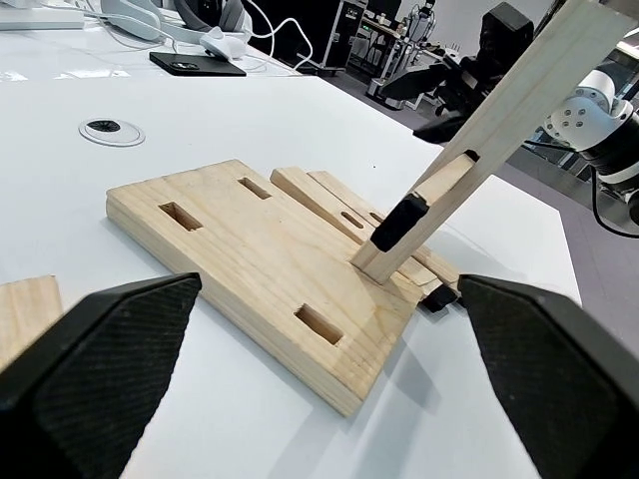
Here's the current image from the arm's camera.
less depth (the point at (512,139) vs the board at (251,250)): The point at (512,139).
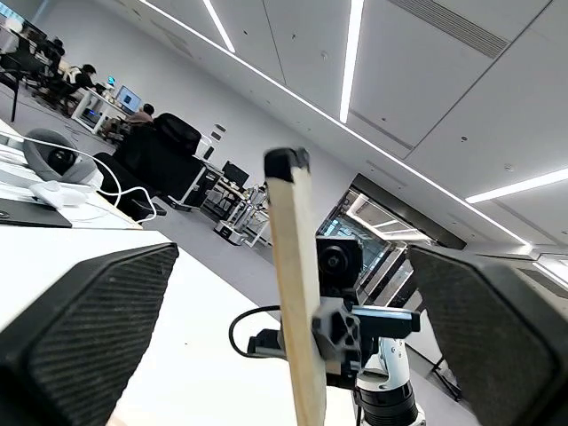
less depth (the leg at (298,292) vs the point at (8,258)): The leg at (298,292).
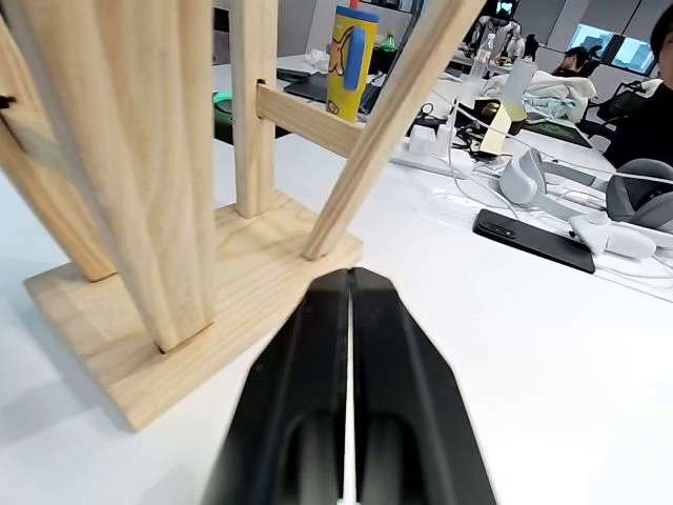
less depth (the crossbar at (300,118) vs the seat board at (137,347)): The seat board.
